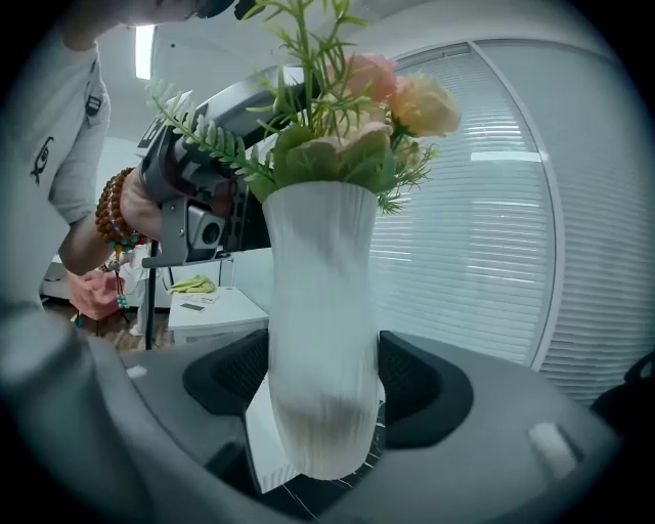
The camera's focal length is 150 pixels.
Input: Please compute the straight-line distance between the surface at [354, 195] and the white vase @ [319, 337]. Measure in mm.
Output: 70 mm
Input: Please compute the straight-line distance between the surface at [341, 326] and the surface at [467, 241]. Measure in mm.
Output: 550 mm
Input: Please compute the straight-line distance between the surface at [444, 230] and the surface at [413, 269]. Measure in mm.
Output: 174 mm
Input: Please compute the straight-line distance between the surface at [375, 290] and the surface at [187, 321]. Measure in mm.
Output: 1084 mm
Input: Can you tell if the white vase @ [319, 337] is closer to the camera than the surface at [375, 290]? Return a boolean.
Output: true
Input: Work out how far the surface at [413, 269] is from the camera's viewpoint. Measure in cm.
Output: 51.8 cm
